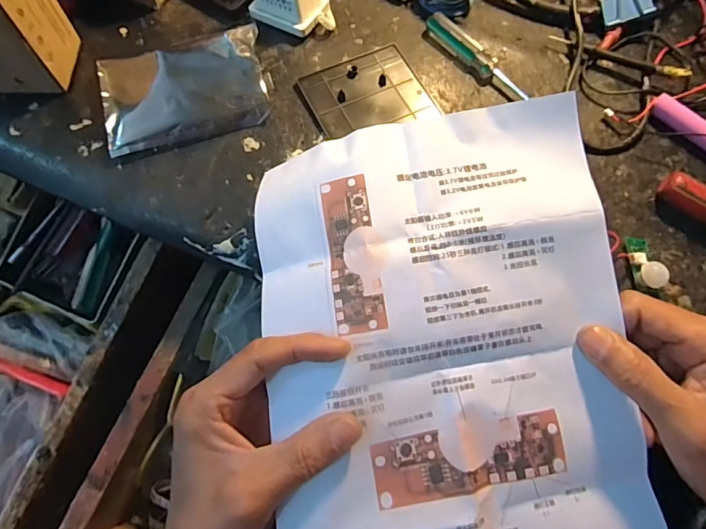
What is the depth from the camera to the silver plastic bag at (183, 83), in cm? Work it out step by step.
Opposite edges: (103, 112), (263, 73)
True size across the view ≈ 13.0 cm
Apparent size = √((263 - 103)² + (112 - 73)²) = 165 px
Focal length ≈ 470 px
Distance = focal length · true size / apparent size = 470 · 13.0 / 165 = 37.0 cm
